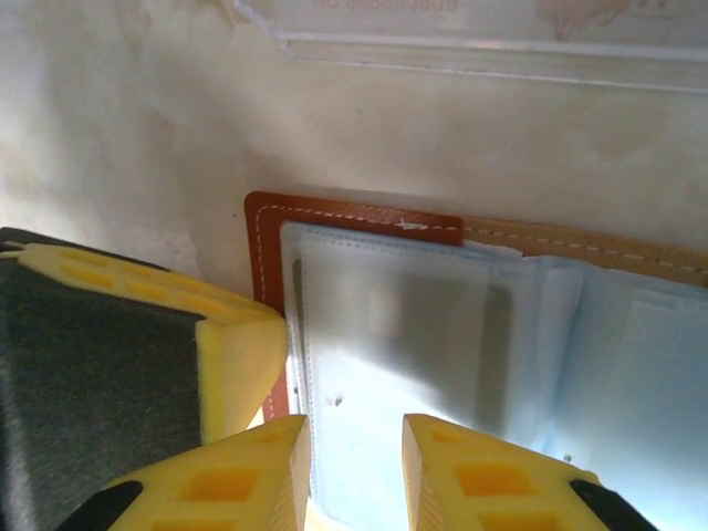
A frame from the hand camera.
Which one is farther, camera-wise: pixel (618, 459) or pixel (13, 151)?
pixel (13, 151)
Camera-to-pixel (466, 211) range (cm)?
9.4
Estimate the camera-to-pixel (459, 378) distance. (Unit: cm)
9.8
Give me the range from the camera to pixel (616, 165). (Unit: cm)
7.8
